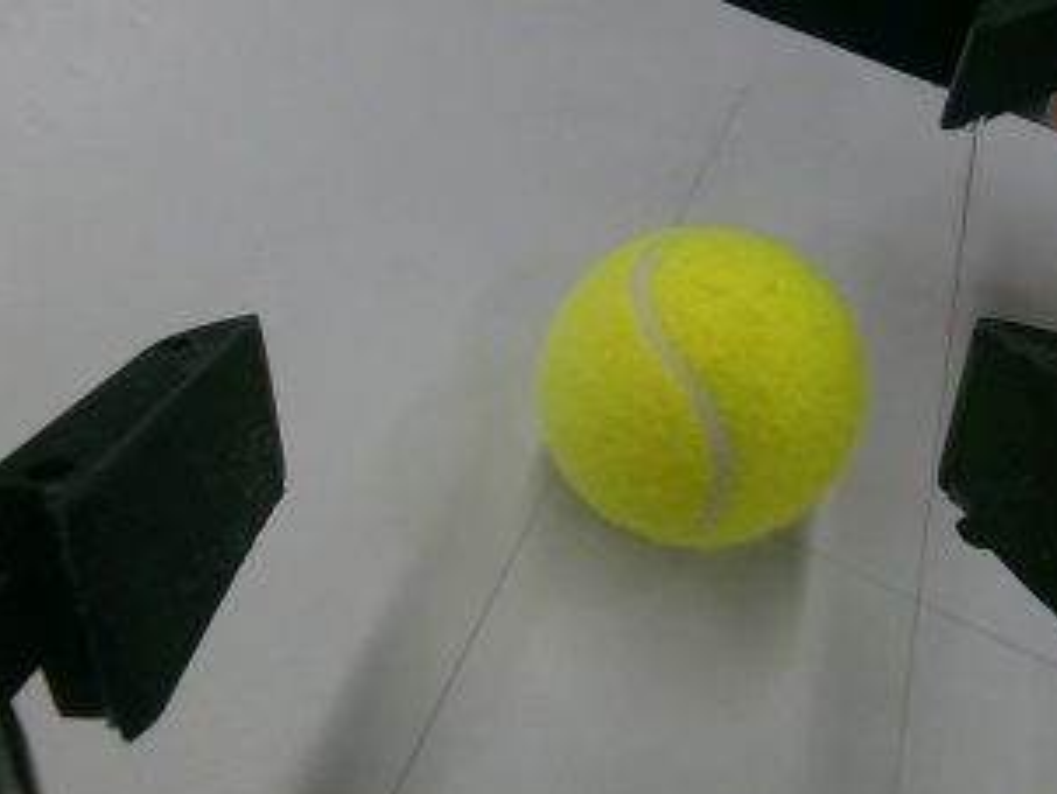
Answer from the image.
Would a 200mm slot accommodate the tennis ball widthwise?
Yep
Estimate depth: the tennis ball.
131mm
